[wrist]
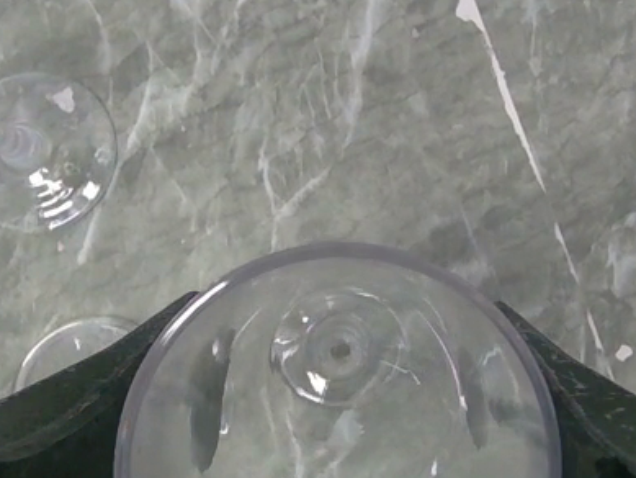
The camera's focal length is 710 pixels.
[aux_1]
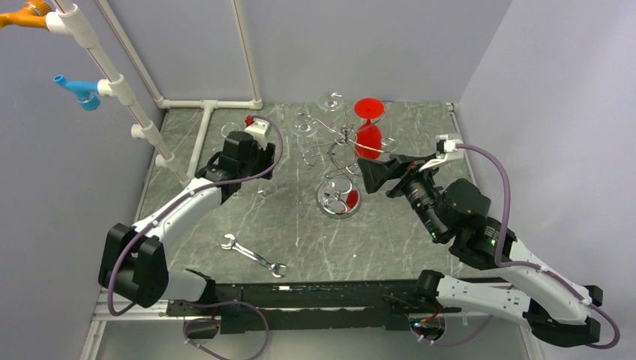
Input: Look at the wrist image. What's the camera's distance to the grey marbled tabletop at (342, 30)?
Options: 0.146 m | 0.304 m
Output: 0.304 m
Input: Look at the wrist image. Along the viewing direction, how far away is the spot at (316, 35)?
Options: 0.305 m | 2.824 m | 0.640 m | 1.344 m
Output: 0.305 m
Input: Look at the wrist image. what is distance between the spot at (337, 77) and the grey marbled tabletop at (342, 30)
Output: 0.021 m
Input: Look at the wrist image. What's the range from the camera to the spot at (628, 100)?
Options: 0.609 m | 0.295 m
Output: 0.295 m
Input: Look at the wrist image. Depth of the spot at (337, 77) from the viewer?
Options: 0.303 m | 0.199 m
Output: 0.303 m
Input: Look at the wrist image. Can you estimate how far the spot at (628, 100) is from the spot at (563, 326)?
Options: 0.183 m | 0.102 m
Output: 0.102 m
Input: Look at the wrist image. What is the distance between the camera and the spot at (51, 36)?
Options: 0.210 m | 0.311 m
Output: 0.311 m
